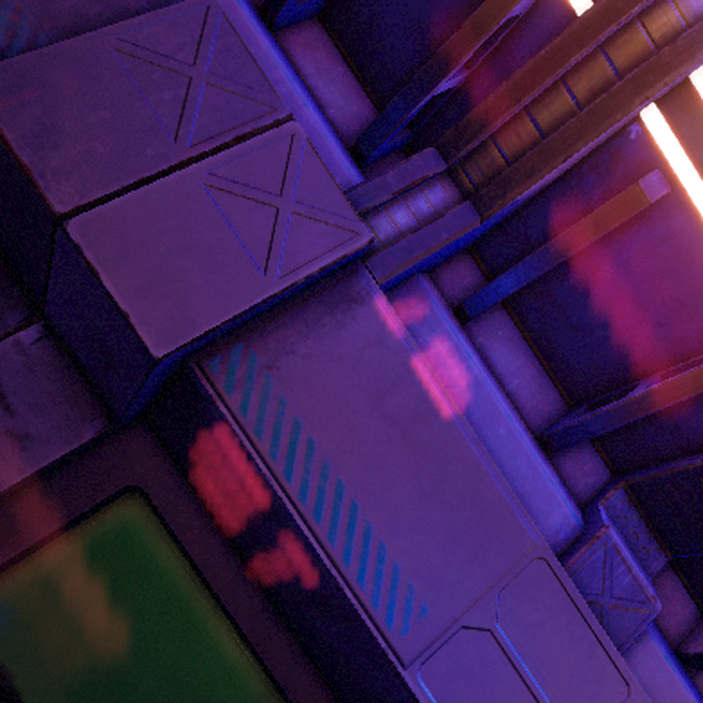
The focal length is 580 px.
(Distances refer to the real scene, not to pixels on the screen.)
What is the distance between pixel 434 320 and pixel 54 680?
6.26ft

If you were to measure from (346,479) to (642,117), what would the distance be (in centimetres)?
155

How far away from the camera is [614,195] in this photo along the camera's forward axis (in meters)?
2.18

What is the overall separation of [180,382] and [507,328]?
149cm

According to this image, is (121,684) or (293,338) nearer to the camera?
(293,338)

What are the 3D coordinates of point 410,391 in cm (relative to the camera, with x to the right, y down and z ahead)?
(19, 14, 185)

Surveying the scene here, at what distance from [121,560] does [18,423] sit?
0.63 m

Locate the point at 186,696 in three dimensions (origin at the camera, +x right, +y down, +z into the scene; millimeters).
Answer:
(-621, 1297, 2010)

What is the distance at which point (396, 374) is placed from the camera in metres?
1.85

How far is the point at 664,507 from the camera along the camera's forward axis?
2.38 metres

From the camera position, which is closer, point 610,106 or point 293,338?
point 293,338

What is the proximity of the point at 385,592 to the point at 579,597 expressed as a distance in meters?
0.70

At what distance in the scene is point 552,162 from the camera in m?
2.00

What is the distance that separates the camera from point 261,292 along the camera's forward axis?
164cm

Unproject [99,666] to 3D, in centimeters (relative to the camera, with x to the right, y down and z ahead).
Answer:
(-91, 114, 196)

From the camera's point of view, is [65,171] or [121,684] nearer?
[65,171]

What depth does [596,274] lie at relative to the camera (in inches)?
91.1

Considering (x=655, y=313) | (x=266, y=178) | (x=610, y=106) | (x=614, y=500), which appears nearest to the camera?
(x=266, y=178)

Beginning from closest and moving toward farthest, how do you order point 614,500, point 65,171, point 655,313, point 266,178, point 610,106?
point 65,171, point 266,178, point 610,106, point 655,313, point 614,500

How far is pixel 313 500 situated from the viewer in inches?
65.2

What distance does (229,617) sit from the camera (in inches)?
81.1

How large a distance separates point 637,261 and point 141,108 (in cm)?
176

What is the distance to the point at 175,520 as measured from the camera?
2.01 m
